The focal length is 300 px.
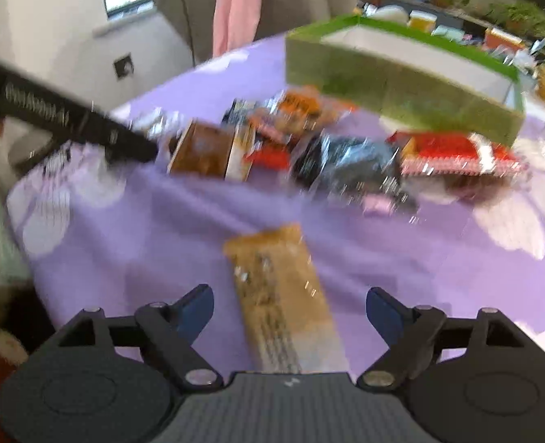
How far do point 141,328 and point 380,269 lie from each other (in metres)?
0.149

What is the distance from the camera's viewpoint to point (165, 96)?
35.6 cm

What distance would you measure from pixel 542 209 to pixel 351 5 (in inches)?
25.49

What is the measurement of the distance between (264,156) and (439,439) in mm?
223

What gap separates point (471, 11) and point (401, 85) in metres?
2.369

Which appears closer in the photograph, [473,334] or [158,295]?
[473,334]

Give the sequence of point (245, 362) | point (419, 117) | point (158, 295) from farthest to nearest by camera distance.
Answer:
1. point (419, 117)
2. point (158, 295)
3. point (245, 362)

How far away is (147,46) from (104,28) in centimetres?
24.8

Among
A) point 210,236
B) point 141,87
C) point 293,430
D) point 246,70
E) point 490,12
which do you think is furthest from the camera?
point 490,12

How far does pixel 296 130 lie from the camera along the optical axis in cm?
24.5

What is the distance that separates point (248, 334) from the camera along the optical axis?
6.17 inches

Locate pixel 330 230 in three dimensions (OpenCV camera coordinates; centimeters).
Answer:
(4.0, 0.6, 20.5)

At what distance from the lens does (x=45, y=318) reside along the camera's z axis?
0.162 m

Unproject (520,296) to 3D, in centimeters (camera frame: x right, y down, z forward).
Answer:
(17.6, 5.5, 15.7)

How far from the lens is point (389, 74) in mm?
259

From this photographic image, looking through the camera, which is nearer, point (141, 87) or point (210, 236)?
point (210, 236)

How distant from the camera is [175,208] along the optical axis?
22.3cm

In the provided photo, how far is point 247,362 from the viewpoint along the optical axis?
0.490 feet

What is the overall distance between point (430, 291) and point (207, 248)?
0.149 m

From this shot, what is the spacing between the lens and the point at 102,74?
37.54 inches

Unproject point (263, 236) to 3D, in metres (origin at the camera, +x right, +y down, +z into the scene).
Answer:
(-0.006, 0.010, 0.195)

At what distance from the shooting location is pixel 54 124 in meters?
0.092

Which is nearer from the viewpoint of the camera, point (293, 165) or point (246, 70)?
point (293, 165)
